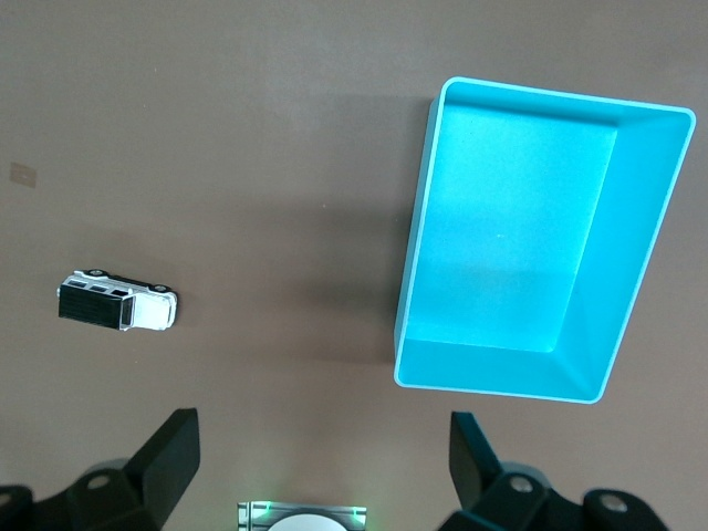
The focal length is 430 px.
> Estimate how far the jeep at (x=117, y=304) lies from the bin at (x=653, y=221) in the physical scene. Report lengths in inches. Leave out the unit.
23.0
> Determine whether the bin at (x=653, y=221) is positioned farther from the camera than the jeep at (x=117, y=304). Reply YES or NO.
NO.
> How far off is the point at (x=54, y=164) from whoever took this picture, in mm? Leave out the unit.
495
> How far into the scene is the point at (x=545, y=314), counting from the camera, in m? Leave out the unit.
0.560
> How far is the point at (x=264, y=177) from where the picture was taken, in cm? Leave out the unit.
50.2
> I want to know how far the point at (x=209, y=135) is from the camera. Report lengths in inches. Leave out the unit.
19.2
